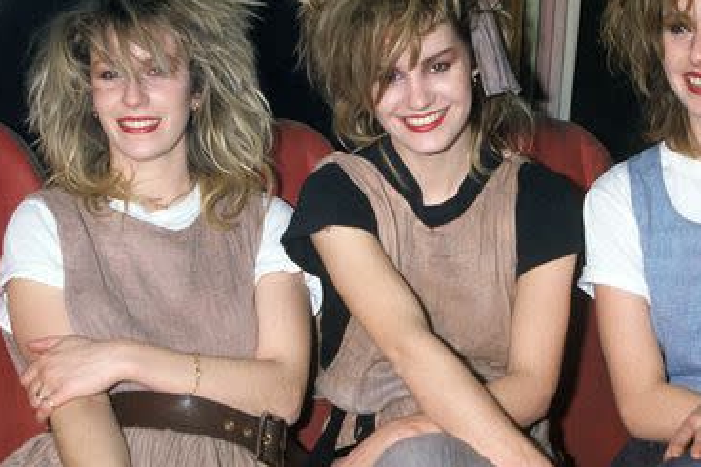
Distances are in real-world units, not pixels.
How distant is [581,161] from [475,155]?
1.36ft

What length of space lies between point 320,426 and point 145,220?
1.90 feet

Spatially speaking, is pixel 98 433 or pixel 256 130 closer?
pixel 98 433

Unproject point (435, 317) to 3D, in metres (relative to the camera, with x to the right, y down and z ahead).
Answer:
(0.16, 0.15, 2.30)

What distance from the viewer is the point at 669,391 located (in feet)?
7.02

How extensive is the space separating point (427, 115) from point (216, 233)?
457 millimetres

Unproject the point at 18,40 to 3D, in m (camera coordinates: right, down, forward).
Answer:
(-0.74, -0.43, 2.87)

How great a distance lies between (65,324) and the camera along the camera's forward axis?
223 cm

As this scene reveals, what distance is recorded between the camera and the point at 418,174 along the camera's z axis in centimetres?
232

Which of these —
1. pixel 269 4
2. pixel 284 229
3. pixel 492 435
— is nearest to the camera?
pixel 492 435

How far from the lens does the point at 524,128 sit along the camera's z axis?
2.46 meters

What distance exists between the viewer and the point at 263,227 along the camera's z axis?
2389 mm

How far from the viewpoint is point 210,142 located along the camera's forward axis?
243 centimetres

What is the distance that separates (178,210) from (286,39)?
2.96 feet

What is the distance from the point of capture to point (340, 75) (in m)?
2.29

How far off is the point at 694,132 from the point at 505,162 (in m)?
0.36

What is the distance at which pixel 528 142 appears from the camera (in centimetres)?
254

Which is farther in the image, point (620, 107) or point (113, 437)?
point (620, 107)

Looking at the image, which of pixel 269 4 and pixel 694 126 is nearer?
pixel 694 126

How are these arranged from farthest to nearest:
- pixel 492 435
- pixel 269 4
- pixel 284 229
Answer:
pixel 269 4
pixel 284 229
pixel 492 435

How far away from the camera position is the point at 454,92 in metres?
2.23

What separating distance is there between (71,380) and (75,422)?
0.07 metres

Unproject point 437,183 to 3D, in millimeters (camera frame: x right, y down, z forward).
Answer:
(160, -91, 2322)
